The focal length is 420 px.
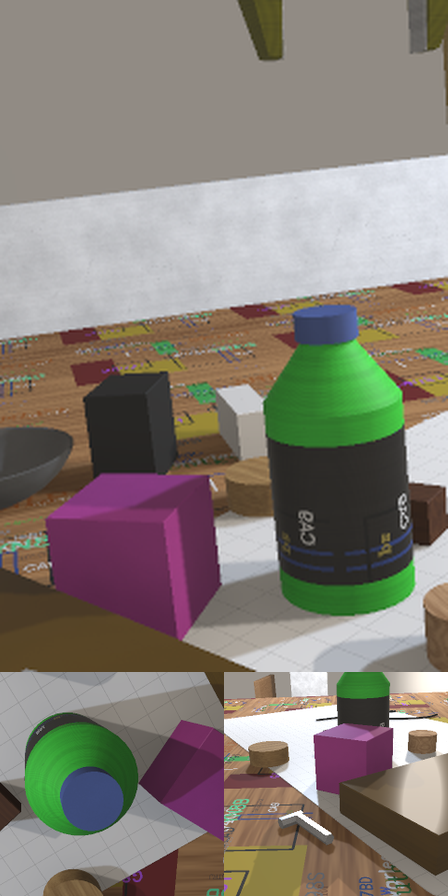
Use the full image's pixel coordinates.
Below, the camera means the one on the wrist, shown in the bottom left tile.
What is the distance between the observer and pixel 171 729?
13.80 inches

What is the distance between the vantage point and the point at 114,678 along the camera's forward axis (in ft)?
1.090

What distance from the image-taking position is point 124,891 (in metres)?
0.378

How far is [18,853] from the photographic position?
0.350 meters

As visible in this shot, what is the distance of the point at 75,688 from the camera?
328 mm
